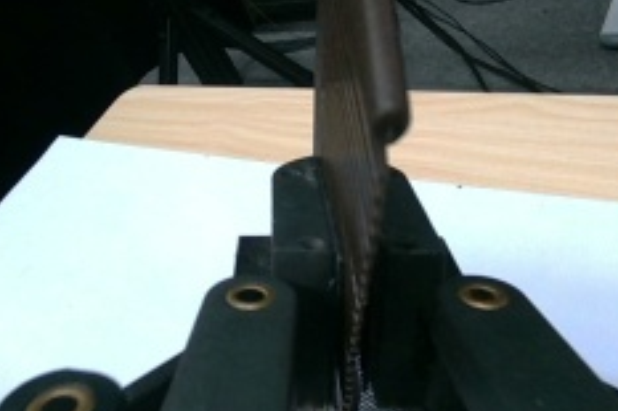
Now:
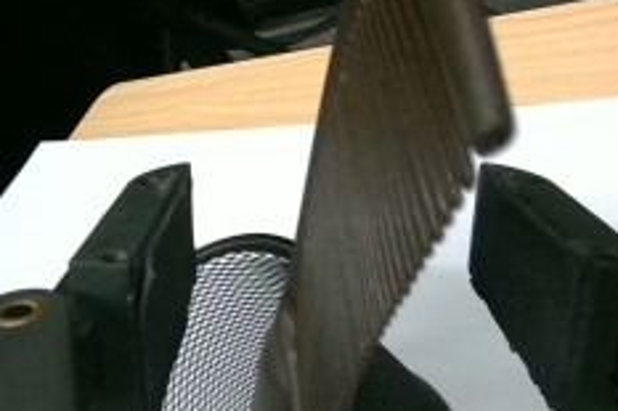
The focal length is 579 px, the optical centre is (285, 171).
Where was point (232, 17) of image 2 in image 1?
[234, 15]
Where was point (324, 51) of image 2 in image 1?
hidden
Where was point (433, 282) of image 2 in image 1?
hidden
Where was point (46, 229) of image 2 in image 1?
[65, 232]
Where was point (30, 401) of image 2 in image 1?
on the gripper
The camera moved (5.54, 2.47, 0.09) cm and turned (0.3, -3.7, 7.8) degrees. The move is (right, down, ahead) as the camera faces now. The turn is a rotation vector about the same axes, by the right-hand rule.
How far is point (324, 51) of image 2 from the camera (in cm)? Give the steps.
Match in image 1: hidden, so can't triangulate
Depth by eye: about 44.1 cm
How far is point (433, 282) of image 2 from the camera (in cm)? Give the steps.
Match in image 1: hidden, so can't triangulate
Depth by eye: about 24.5 cm
